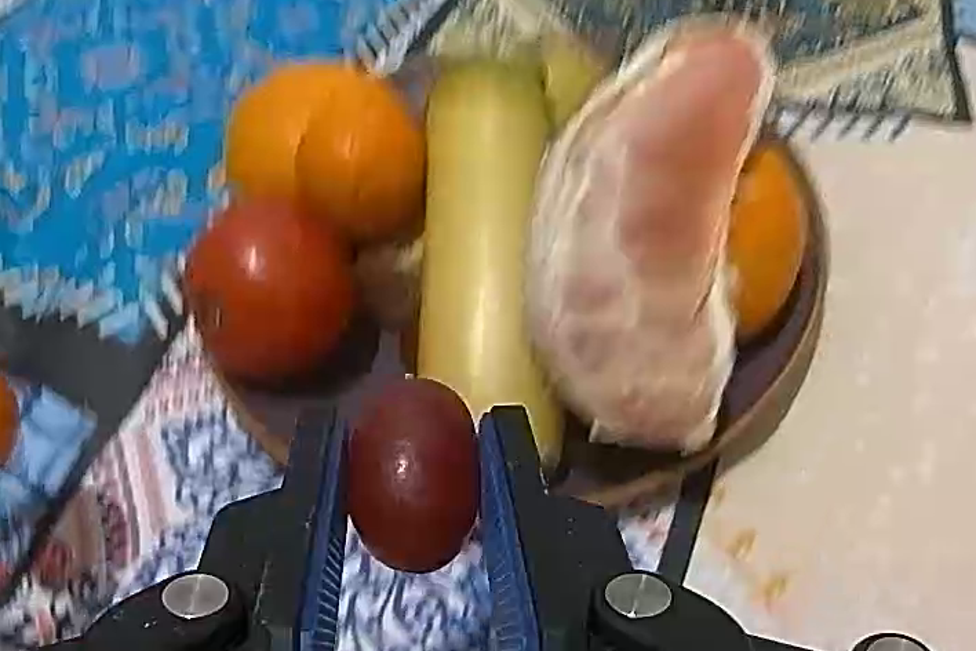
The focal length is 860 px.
After the wrist spins the camera half a turn around its viewing axis, where would the peeled pink pomelo segment be relative to the tomato @ <270, 288>: right or left?
Left
If you cut the photo in half but wanted to keep the orange @ <768, 232>, which half would you throw away, right or left?
Left
If the arm adds an item to the left end of the row formed by the tomato @ <270, 288> and the orange @ <768, 232>, which one does it go next to, the orange @ <768, 232> or the tomato @ <270, 288>?
The tomato
